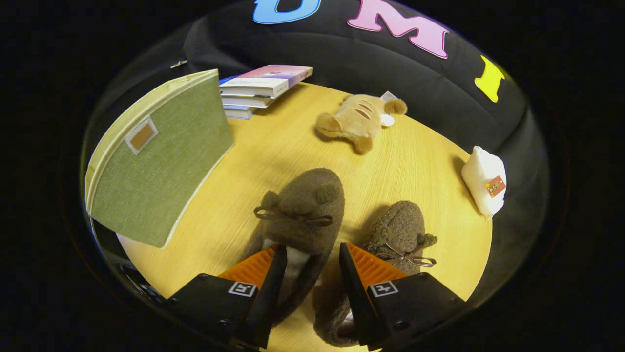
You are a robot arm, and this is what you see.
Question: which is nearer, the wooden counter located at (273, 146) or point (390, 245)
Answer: Point (390, 245) is the nearer one.

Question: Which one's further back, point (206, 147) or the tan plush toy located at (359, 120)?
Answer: The tan plush toy located at (359, 120).

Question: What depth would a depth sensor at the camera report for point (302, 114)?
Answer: Roughly 0.341 m.

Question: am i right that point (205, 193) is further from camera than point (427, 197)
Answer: nope

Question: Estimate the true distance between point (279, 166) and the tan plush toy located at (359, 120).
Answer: Best guess: 0.176 m.

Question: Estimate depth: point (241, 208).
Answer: It's roughly 0.200 m from the lens.

